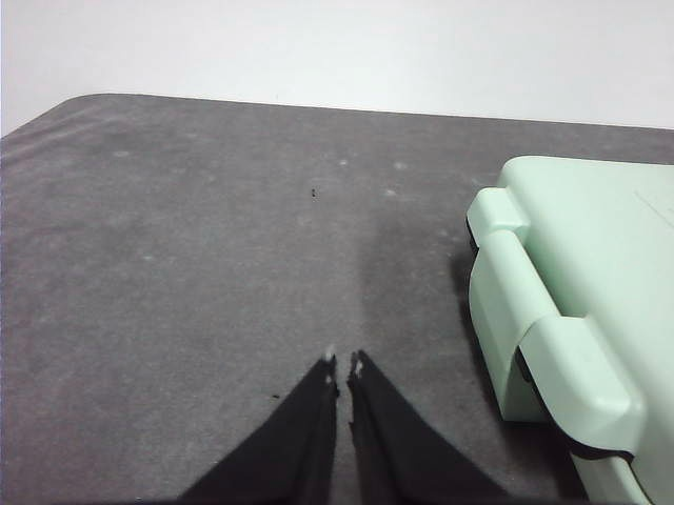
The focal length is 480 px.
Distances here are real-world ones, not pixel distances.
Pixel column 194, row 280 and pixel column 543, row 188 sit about 0.239 m from each other.
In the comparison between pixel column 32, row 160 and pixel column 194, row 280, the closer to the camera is pixel column 194, row 280.
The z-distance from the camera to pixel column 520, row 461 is 0.232 m.
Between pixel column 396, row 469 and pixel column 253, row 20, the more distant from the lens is pixel column 253, row 20.
